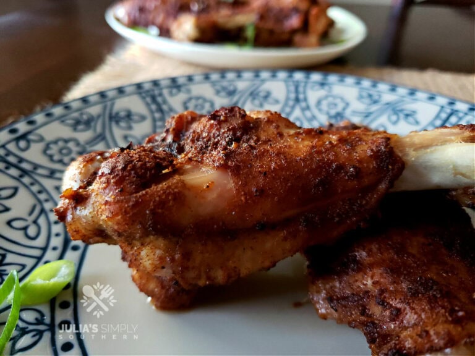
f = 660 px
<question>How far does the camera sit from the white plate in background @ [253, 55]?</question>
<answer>Approximately 638 mm.</answer>
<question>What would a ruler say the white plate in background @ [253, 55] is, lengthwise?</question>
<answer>250 mm or so.</answer>
